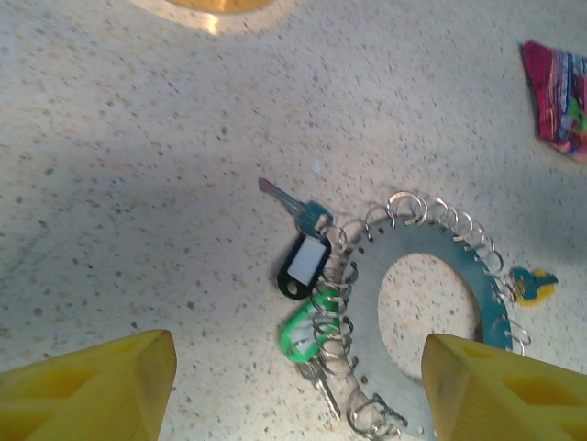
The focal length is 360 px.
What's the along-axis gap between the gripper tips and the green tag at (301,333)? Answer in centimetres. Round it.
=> 8
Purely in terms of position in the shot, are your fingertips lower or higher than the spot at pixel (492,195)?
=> lower
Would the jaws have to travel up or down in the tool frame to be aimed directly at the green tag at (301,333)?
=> down
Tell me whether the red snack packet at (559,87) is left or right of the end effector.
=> right
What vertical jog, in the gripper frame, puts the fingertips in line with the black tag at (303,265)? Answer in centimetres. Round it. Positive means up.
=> -5
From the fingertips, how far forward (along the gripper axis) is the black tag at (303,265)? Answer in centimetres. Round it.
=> 11
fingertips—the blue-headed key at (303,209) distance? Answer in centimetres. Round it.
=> 14
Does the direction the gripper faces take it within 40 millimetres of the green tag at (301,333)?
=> no
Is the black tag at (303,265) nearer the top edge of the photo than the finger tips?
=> yes
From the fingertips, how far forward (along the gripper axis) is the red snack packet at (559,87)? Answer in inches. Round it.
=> 12
